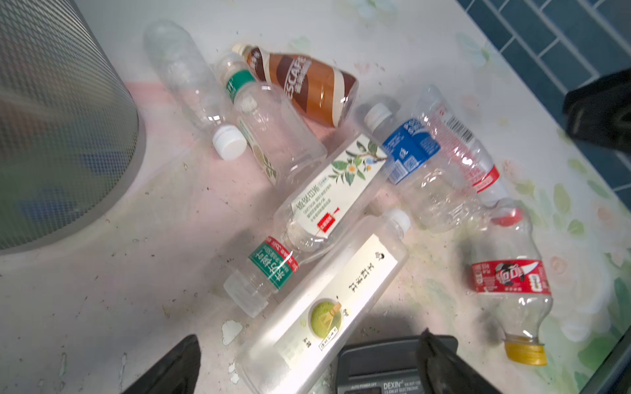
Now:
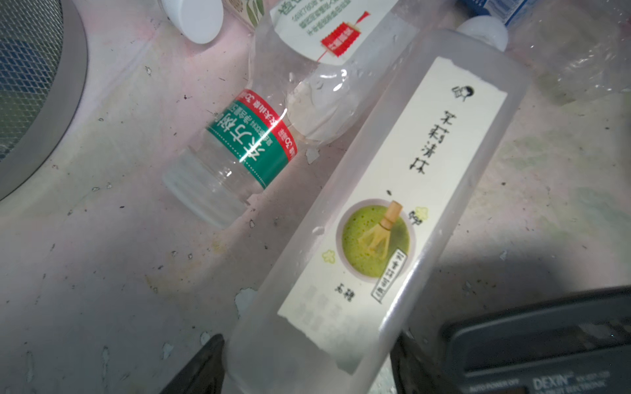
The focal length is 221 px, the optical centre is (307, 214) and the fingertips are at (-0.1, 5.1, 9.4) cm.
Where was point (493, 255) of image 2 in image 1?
[380, 313]
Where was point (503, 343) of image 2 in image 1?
[368, 360]
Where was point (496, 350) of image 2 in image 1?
[364, 364]
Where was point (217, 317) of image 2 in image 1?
[208, 337]
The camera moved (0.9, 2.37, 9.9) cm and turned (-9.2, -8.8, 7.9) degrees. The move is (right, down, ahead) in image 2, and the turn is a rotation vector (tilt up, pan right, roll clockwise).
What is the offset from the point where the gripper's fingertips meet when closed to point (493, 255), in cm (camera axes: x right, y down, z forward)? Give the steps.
Match in image 1: (380, 313)
Lens distortion: small
Corrected for the turn = (380, 313) rotated by (9.2, 8.8, -7.9) degrees = (426, 265)
Shift in x = 426 - 493 = -67 px
Pixels from centre = 426 - 307 = 119 px
Depth = (focal length * move right - pixels from centre * move ahead) / shift = (221 * 0.9 - 119 * 9.9) / (-67) = (198.9 - 1178.1) / (-67) = -979.2 / (-67) = 14.6 cm
Right of the camera ~ 12.4 cm
Down from the camera ~ 2.5 cm
Offset = (right, down, depth) - fingertips = (12.4, 2.5, 14.6) - (-0.1, 5.1, 9.4) = (12.5, -2.6, 5.2) cm
Between the fingers? no
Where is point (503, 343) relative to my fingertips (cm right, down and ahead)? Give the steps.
Match in image 1: (368, 360)
Lens distortion: small
Corrected for the turn = (368, 360) rotated by (9.2, 8.8, -7.9) degrees = (416, 309)
Shift in x = 416 - 503 = -87 px
Pixels from centre = 416 - 307 = 109 px
Depth = (focal length * move right - pixels from centre * move ahead) / shift = (221 * 0.9 - 109 * 9.9) / (-87) = (198.9 - 1079.1) / (-87) = -880.2 / (-87) = 10.1 cm
Right of the camera ~ 9.1 cm
Down from the camera ~ 5.5 cm
Offset = (right, down, depth) - fingertips = (9.1, 5.5, 10.1) - (-0.1, 5.1, 9.4) = (9.2, 0.4, 0.7) cm
Between the fingers? no
